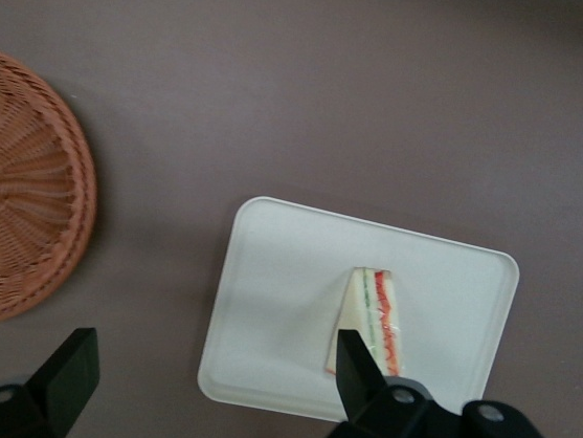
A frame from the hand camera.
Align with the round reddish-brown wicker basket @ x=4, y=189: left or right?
I'd say left.
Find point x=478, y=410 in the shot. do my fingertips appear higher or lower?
The fingertips are higher in the shot.
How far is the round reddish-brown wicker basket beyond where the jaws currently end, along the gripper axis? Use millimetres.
About 298 mm, forward only.
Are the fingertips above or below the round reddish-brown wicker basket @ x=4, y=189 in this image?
The fingertips appear below the round reddish-brown wicker basket @ x=4, y=189 in the image.
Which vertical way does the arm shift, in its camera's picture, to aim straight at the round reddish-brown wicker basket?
Up, as the camera sees it.
